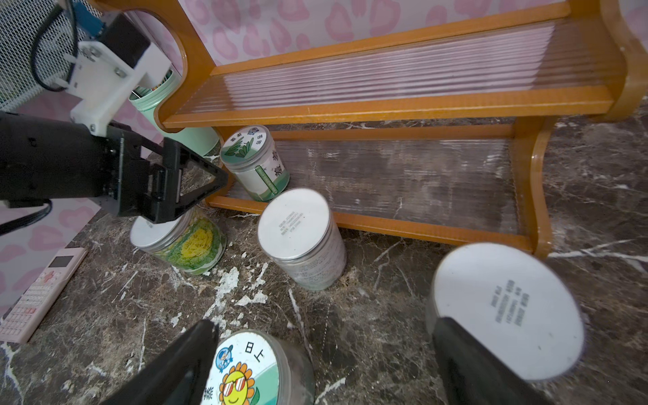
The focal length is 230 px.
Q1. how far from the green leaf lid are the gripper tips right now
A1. 27.8 cm

